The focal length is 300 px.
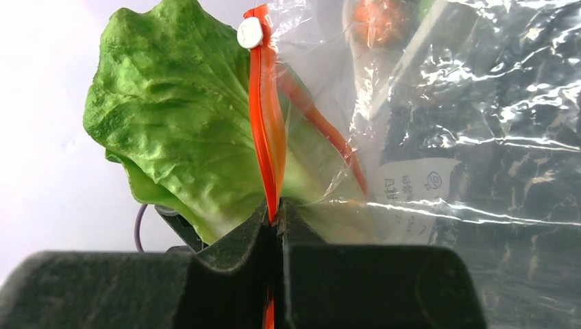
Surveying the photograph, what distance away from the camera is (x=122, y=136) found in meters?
0.134

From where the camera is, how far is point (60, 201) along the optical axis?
2.282ft

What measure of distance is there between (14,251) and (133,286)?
38.13 inches

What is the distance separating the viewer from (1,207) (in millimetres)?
684

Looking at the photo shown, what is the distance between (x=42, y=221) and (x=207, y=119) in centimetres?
80.6

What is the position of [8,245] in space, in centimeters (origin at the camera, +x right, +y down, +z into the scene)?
(-68.3, 18.9, 71.1)

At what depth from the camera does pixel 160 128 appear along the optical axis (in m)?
0.136

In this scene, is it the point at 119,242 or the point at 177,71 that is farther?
the point at 119,242

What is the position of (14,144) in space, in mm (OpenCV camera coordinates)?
(-610, -50, 649)

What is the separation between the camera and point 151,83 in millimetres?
131

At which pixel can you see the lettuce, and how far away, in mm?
(175, 127), 137 mm

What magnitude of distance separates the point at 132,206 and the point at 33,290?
78.1cm

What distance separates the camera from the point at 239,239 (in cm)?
9.2

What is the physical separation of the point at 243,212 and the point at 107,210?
2.321 ft

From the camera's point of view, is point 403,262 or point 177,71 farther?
point 177,71

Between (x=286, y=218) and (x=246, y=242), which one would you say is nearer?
(x=246, y=242)

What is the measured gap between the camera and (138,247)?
735mm

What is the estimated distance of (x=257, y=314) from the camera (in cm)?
8.9
